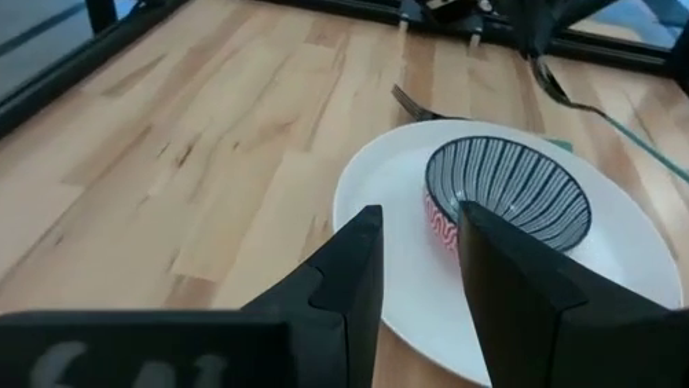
Would someone who claims the striped bowl near (484, 169) lies right of the image centre be mistaken? -> No.
Say the striped bowl near (484, 169) is blown rightward. Does it drift toward the middle or the edge of the image? -> The edge.
